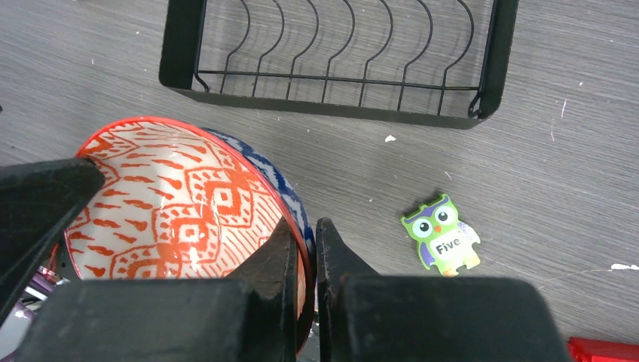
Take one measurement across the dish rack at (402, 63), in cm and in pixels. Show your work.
Physical size ≈ 28.7 cm
Opposite edges: (160, 64), (507, 64)
Size in pixels = 507 - 160 = 347 px
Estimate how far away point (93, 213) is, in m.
0.15
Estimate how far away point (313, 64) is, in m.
0.33
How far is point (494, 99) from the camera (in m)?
0.25
